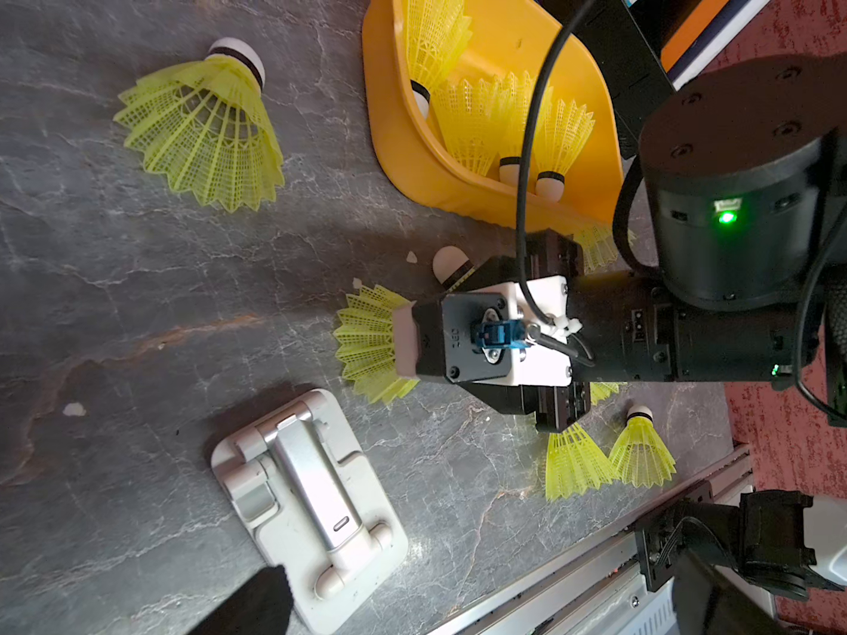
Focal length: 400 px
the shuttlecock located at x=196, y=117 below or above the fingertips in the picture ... Above
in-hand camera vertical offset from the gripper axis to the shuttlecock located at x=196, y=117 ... 9.7 centimeters up
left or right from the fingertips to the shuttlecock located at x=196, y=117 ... Left
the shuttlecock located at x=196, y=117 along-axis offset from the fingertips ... 17.5 centimeters
